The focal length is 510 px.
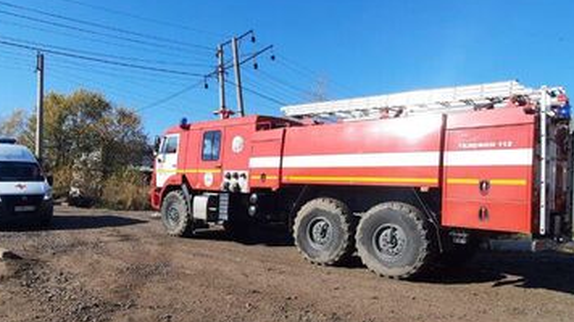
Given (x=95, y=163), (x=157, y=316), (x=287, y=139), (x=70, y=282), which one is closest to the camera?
(x=157, y=316)

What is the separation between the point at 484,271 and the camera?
8.94 meters

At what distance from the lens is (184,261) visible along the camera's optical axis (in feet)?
29.6

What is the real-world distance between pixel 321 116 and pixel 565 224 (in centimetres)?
452

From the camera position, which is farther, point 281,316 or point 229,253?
point 229,253

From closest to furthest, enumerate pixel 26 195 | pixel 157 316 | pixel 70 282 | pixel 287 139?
pixel 157 316 → pixel 70 282 → pixel 287 139 → pixel 26 195

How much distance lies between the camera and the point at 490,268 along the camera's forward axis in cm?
927

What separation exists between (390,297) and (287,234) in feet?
22.1

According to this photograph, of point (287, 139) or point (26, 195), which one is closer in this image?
point (287, 139)

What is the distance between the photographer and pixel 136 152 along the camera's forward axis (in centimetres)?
2944

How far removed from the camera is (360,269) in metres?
8.76

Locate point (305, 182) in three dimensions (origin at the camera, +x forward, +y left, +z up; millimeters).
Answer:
(9554, -317, -410)

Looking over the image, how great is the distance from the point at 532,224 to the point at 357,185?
2715mm

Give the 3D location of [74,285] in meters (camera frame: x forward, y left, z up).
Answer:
(6.86, 2.96, -1.74)

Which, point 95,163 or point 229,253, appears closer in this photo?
point 229,253

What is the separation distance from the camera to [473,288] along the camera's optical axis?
24.7 ft

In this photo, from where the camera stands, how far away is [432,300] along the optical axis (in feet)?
22.1

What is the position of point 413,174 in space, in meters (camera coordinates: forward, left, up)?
(8.04, -1.91, -0.22)

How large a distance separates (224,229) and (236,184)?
2.83m

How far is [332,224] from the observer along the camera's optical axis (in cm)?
897

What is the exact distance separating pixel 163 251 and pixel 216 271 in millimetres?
2252

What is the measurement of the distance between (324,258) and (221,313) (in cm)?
350

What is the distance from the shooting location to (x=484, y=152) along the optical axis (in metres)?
7.42
